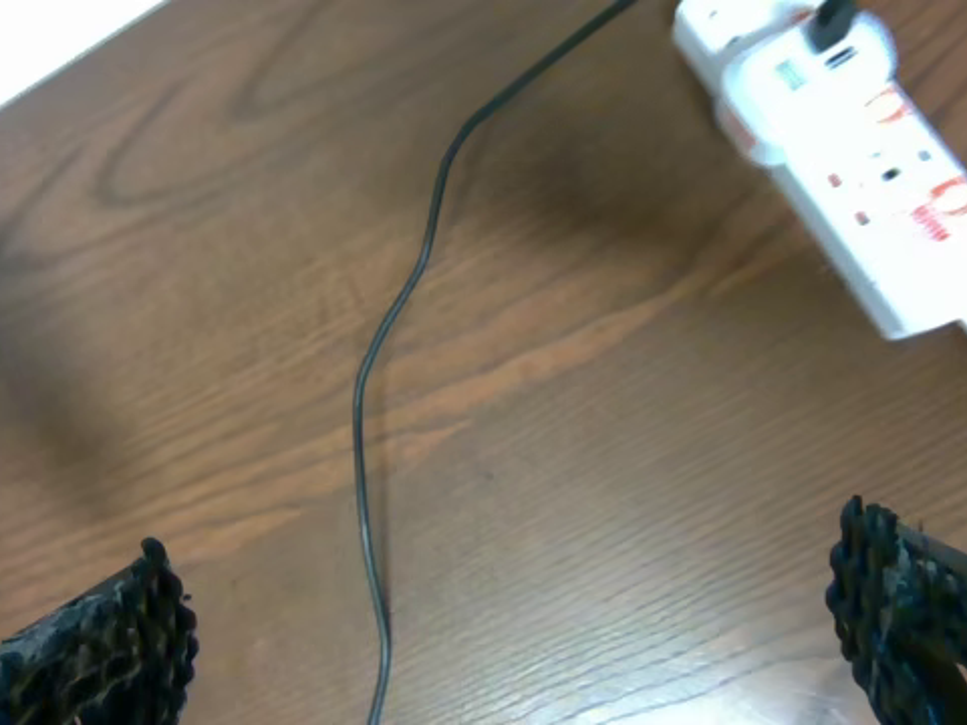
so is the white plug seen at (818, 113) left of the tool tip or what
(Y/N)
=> N
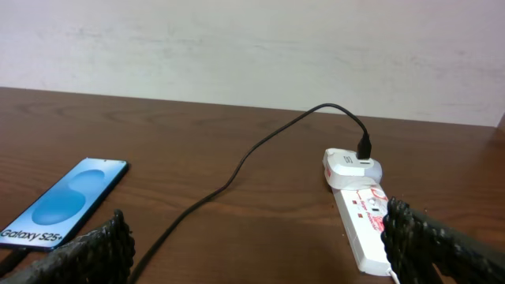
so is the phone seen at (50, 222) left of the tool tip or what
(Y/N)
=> Y
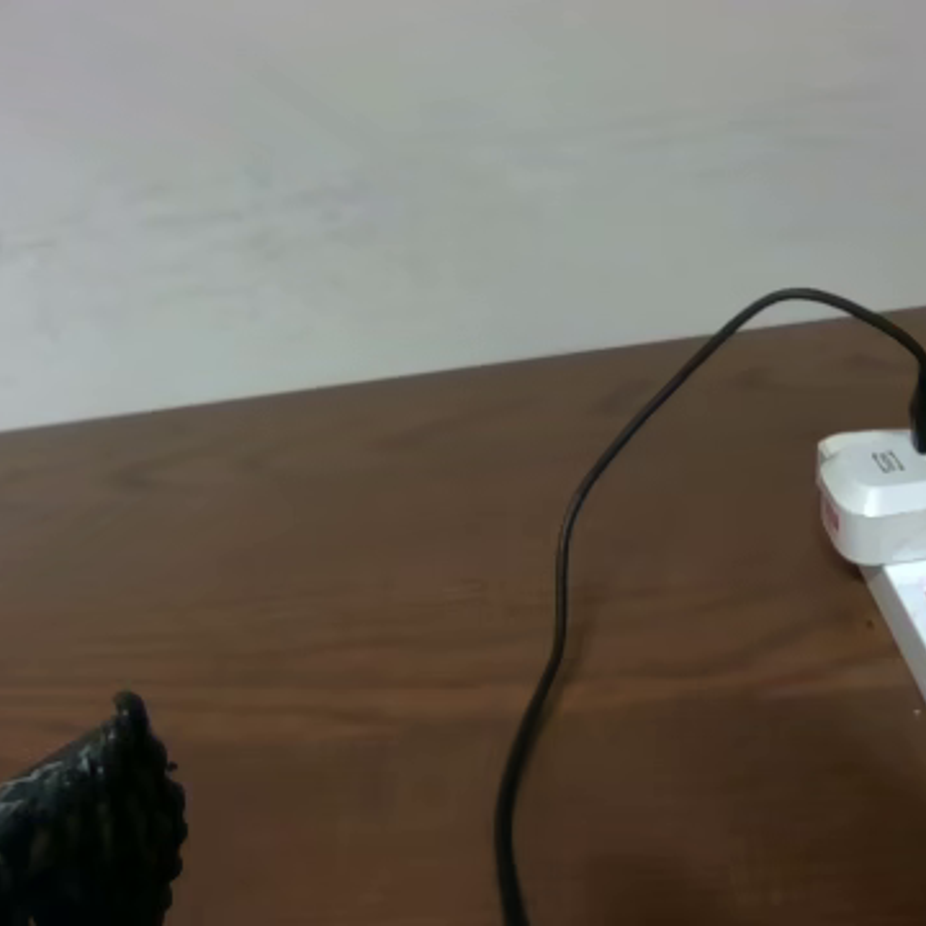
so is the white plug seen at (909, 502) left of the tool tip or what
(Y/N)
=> N
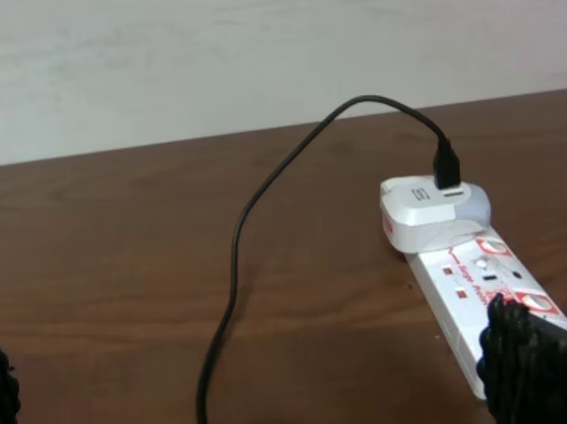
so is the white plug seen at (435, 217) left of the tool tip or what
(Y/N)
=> N
